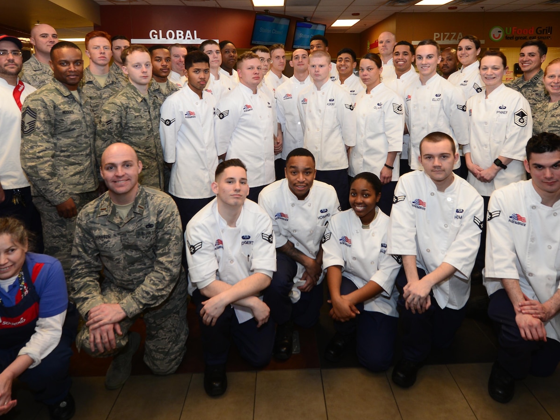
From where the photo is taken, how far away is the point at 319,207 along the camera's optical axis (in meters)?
3.05

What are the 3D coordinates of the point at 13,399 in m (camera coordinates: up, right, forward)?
(-0.93, -1.31, 2.23)

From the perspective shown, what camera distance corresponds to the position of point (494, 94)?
11.5ft

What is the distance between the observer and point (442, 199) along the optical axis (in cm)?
270

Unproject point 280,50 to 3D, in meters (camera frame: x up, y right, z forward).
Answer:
(1.87, 0.00, 5.16)

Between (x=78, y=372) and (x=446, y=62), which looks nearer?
(x=78, y=372)

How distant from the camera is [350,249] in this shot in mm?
2798

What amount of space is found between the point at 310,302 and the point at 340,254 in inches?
18.6

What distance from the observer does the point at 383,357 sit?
260cm

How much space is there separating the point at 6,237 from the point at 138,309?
72 centimetres

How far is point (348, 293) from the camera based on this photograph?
9.26ft

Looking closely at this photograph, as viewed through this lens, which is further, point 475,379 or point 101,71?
point 101,71

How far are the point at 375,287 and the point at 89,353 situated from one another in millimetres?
1592

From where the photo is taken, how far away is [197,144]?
347cm

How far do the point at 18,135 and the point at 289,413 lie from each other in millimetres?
2643

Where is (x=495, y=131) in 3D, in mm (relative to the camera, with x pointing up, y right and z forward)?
(615, 1675, 3462)

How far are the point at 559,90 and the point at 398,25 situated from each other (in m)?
7.52

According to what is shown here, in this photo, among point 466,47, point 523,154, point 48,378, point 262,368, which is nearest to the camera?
point 48,378

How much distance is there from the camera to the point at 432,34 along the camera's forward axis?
10.1 meters

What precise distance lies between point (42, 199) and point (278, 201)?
164cm

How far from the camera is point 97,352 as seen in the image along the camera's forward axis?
2.29m

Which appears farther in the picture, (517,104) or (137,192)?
(517,104)

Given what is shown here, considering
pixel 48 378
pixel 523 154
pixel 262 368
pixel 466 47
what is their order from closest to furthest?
pixel 48 378
pixel 262 368
pixel 523 154
pixel 466 47
